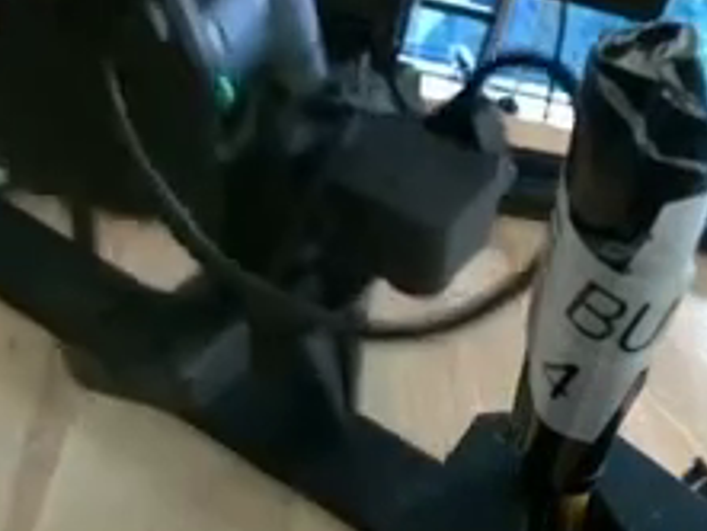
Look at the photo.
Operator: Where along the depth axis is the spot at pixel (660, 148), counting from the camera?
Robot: Approx. 7.0 centimetres.
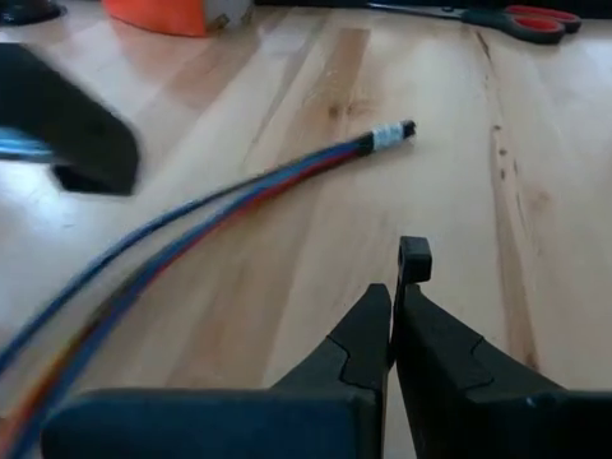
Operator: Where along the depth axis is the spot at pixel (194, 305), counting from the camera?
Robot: Approx. 15.7 centimetres.
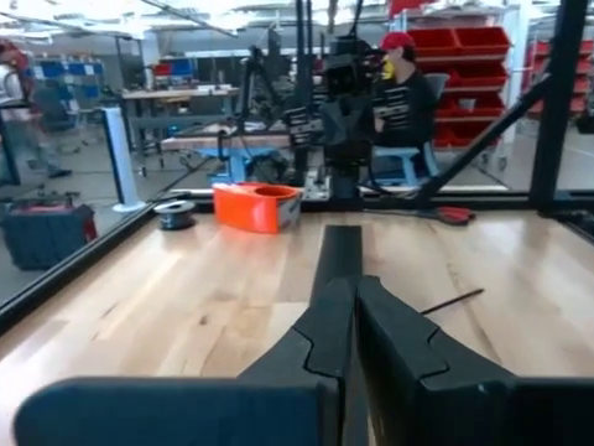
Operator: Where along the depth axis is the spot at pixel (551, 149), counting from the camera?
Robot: Approx. 65.9 centimetres.
